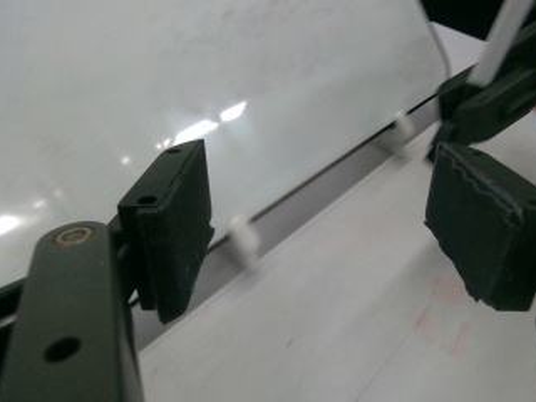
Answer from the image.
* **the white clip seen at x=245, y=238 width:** 17 mm
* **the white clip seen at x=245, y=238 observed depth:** 205 mm
